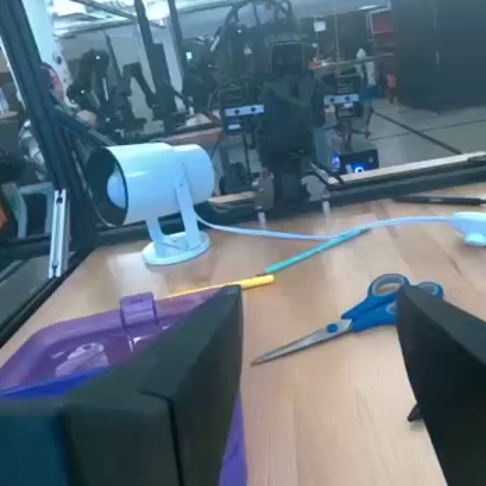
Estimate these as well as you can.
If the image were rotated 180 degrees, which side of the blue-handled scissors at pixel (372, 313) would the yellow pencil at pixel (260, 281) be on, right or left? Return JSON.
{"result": "right"}
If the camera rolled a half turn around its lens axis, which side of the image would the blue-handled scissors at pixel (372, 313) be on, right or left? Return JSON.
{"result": "left"}
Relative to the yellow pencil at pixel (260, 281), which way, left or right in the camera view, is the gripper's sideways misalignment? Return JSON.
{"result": "right"}
